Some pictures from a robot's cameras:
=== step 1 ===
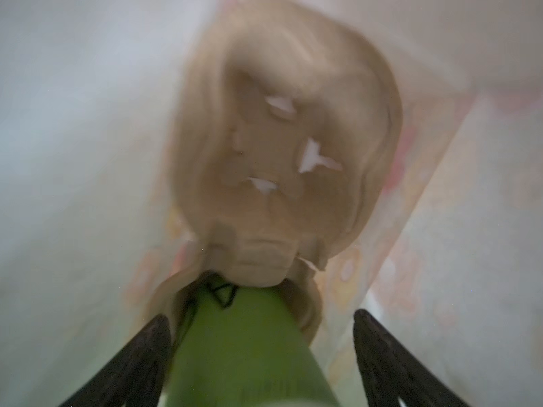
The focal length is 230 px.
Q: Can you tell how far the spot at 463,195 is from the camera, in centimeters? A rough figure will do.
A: Approx. 18 cm
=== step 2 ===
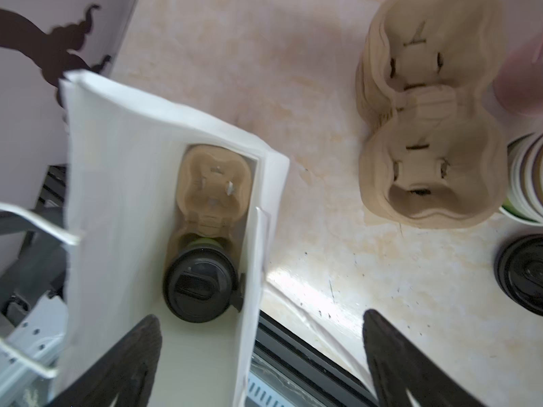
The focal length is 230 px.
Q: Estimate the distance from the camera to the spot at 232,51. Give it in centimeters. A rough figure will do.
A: Approx. 38 cm
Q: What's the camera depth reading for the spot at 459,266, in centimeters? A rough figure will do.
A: Approx. 33 cm
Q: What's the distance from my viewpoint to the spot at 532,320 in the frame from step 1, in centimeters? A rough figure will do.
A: Approx. 22 cm
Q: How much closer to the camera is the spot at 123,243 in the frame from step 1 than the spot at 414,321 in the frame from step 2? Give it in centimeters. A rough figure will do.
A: 17 cm
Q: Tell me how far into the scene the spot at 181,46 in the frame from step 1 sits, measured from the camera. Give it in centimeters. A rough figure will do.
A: Approx. 14 cm
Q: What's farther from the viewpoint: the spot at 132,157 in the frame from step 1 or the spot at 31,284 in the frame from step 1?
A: The spot at 31,284 in the frame from step 1
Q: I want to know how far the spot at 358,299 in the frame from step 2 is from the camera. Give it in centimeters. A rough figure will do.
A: Approx. 36 cm
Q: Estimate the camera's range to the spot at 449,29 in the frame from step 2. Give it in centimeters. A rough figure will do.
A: Approx. 23 cm
